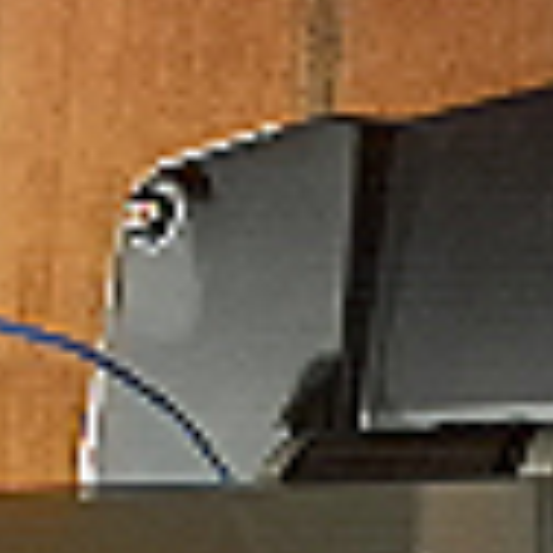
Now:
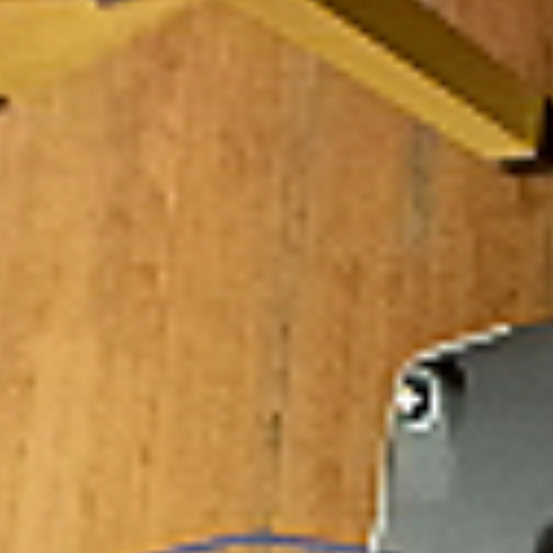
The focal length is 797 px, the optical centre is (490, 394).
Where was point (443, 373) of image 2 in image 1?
[187, 184]
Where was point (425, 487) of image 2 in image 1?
[161, 322]
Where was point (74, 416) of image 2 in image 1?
out of view
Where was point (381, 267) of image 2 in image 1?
[121, 90]
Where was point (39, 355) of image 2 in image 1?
out of view
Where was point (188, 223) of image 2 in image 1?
out of view
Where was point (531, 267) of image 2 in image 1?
[305, 94]
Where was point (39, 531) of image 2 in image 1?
out of view
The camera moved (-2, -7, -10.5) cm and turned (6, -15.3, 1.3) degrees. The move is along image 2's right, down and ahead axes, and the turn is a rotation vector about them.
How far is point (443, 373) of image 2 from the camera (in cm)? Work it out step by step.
Same point in image 1: (187, 184)
Lens distortion: small
Corrected for the turn = (187, 184) rotated by (-6, 15.3, -1.3) degrees = (414, 286)
Shift in y = 286 - 373 = -87 px
Pixels from centre = 286 - 394 = -108 px
Depth = (focal length * move down - pixels from centre * move ahead) / shift = (797 * (-7) - (-108) * (-10.5)) / (-87) = (-5579 - 1134) / (-87) = -6713 / (-87) = 77.2 cm
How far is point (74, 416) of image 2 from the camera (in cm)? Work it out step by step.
Same point in image 1: out of view, so can't triangulate
Estimated depth ≈ 196.5 cm
